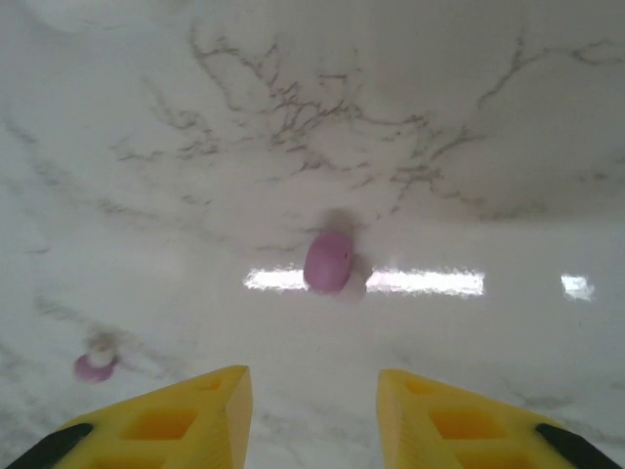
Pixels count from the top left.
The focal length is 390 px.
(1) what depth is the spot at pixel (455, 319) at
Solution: I'd say 13.1 centimetres.
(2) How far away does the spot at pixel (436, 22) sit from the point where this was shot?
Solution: The depth is 9.6 centimetres.
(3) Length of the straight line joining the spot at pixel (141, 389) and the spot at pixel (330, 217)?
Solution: Just about 16.5 centimetres.
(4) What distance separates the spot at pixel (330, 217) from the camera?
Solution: About 13.0 centimetres.
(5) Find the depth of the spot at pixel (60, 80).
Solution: Its depth is about 14.3 centimetres.
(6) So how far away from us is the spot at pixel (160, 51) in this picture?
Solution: 12.4 centimetres from the camera.
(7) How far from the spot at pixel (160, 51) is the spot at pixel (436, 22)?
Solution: Approximately 8.6 centimetres.
